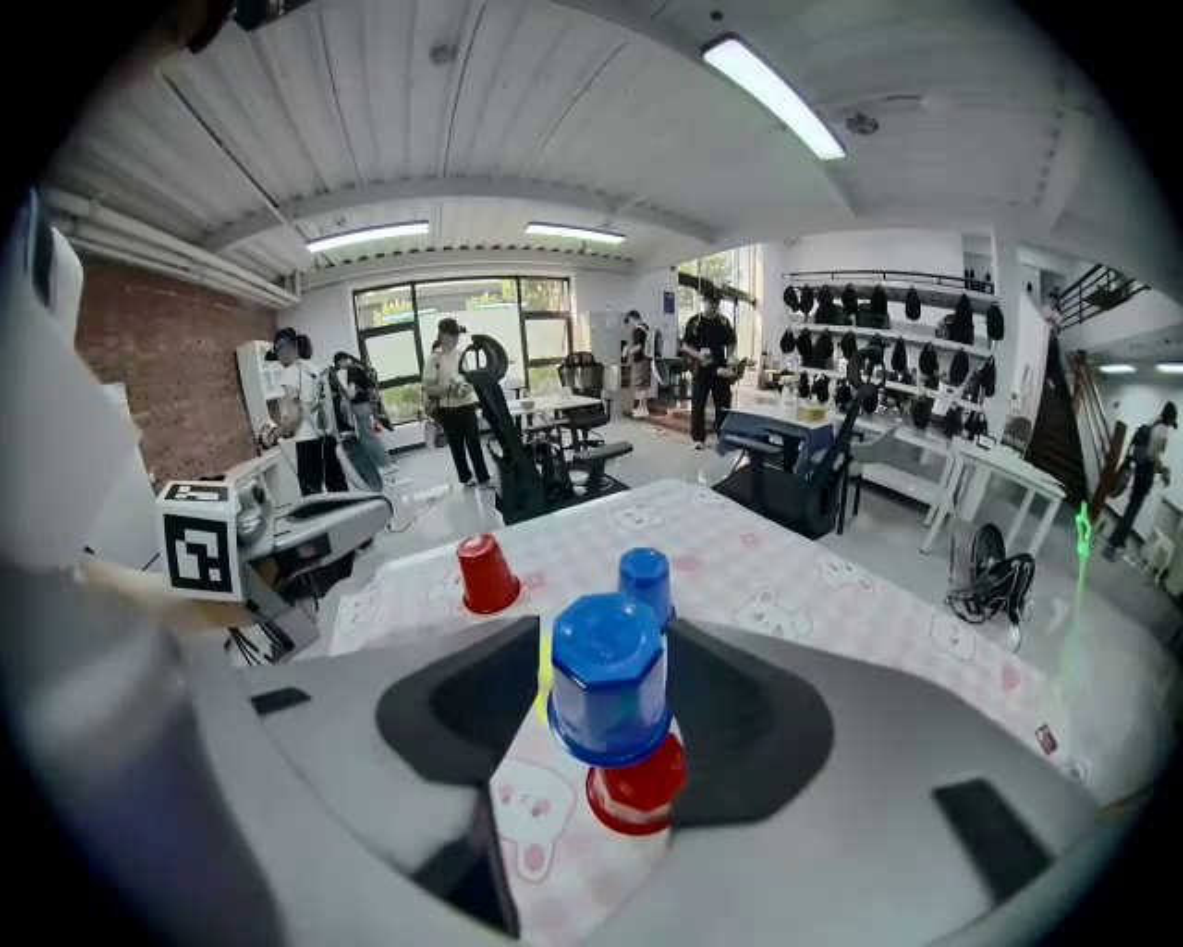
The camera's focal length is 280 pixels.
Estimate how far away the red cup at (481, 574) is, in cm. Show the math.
True size ≈ 5.2 cm
Edge pixels: (462, 577), (508, 570)
Size in the image = √((508 − 462)² + (577 − 570)²) = 47 px
Depth = focal length × true size / size in the image = 280 × 5.2 / 47 = 31.0 cm
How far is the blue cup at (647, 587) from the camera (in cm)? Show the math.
True size ≈ 4.9 cm
Edge pixels: (618, 587), (670, 587)
Size in the image = 670 − 618 = 52 px
Depth = focal length × true size / size in the image = 280 × 4.9 / 52 = 26.4 cm
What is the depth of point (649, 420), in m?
4.492
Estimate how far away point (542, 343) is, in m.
4.494
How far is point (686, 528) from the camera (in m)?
0.440
